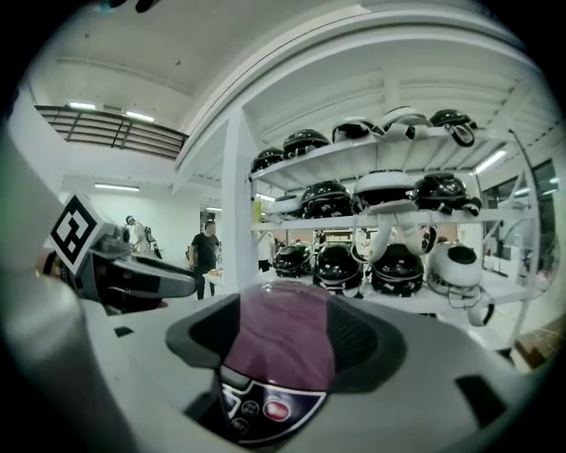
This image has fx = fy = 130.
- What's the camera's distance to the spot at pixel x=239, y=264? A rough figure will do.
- Approximately 39 inches
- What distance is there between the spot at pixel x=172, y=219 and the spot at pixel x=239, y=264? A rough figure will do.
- Approximately 148 inches
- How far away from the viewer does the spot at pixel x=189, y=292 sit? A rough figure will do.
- Approximately 5 inches
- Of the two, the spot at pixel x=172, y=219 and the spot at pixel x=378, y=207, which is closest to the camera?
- The spot at pixel x=378, y=207
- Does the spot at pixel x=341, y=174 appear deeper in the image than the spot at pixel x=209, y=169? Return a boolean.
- False
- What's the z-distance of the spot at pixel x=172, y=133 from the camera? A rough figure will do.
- Approximately 90 inches
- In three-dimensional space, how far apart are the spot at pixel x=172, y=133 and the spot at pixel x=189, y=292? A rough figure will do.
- Approximately 163 inches
